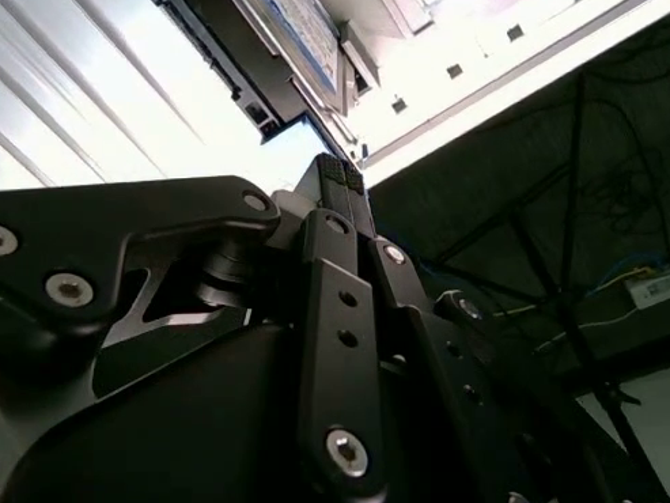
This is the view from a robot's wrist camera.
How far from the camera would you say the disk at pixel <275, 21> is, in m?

0.194 meters

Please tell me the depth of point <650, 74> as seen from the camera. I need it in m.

1.173 meters

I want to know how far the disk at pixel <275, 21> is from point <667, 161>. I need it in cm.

135.7 centimeters

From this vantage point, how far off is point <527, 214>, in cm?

133.7 centimeters

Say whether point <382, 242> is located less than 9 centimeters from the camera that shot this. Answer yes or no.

no

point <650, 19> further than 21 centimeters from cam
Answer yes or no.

yes

